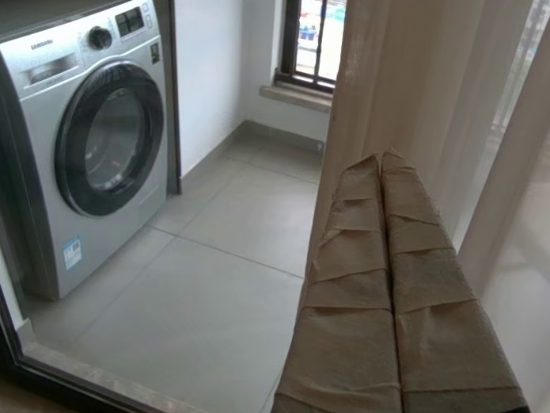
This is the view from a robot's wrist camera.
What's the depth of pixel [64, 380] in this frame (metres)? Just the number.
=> 1.4
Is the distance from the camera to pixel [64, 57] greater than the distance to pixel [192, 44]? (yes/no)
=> no
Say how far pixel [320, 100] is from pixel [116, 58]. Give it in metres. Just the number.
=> 1.0
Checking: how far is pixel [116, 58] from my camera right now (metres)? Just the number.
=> 1.5
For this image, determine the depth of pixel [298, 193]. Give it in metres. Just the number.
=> 2.1
